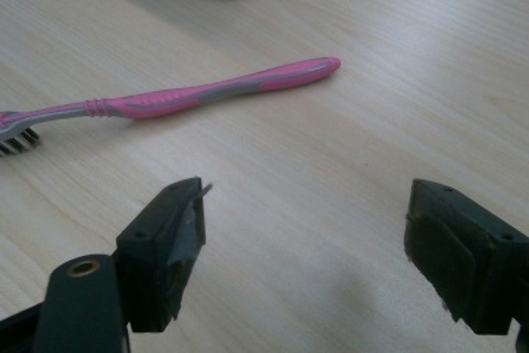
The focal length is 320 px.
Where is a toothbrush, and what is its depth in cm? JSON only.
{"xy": [0, 136], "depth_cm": 13.9}
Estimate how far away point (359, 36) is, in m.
0.200
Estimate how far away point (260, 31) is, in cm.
19.8
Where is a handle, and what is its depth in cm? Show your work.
Position in the image: (152, 105)
Endpoints: (90, 114), (335, 69)
Span in the image = sqrt((335 - 90)^2 + (114 - 69)^2) = 249 px
Real span: about 12.7 cm
Depth = focal length * real span / span in the image = 320 * 12.7 / 249 = 16.3 cm
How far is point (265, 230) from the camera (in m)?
0.140
